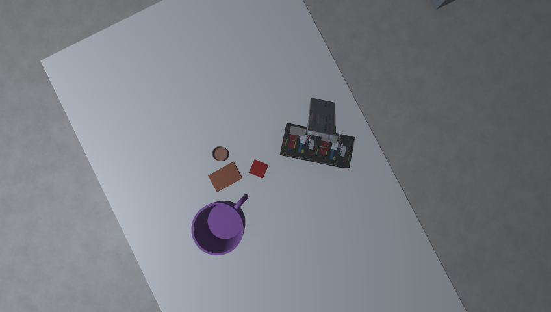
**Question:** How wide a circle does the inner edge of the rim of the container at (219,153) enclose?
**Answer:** 1 inch

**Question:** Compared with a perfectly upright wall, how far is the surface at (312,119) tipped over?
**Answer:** 41°

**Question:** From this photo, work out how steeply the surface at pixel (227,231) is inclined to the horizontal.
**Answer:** 0°

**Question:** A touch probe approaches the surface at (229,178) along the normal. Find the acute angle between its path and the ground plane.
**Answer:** 90°

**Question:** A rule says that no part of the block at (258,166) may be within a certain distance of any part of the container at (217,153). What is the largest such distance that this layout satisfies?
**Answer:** 2 inches

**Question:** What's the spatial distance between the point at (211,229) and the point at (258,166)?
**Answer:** 7 inches

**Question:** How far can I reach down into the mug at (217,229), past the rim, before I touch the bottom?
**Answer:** 4 inches

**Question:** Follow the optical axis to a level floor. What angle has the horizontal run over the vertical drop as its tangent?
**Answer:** 3°

